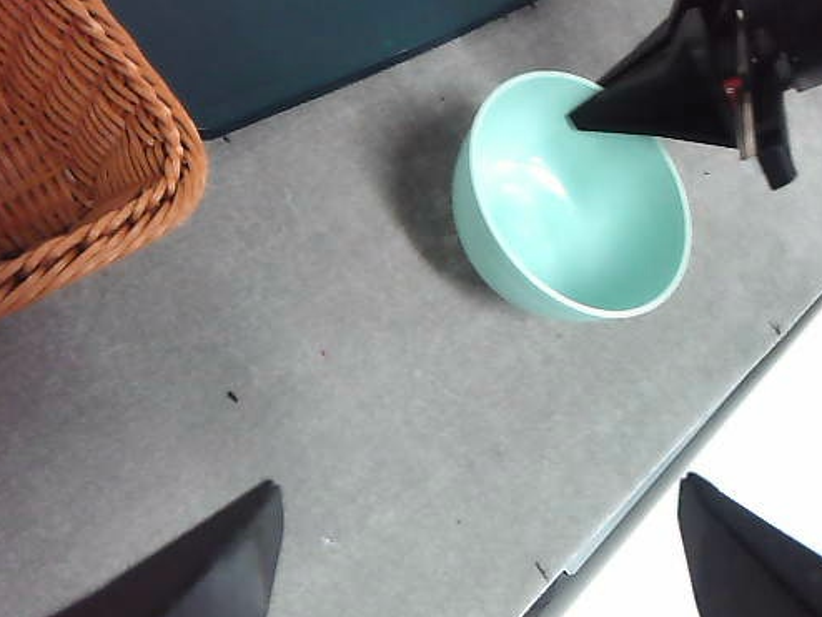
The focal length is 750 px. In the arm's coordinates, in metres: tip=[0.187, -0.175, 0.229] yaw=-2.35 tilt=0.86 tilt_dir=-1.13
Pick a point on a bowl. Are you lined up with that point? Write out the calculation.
Bowl: pixel (579, 223)
Going straight down, the gripper lands at: (292, 600)
Offset right in the picture ≈ 0.128 m
Offset up in the picture ≈ 0.189 m
Picture right, in the arm's axes = (cos(yaw), sin(yaw)) = (cos(-2.35), sin(-2.35)) = (-0.703, -0.711)
Picture up, in the arm's axes = (-sin(yaw), cos(yaw)) = (0.711, -0.703)
Move = offset right × picture right + offset up × picture up = 0.128 × (-0.703, -0.711) + 0.189 × (0.711, -0.703) = (0.044, -0.224) m
Target = tip + move = (0.187, -0.175) + (0.044, -0.224) = (0.231, -0.399) m
Distance to move = √(0.044² + (-0.224)²) = 0.228 m
Lined up (within 0.02 m)? 0.228 ≥ 0.02, so no
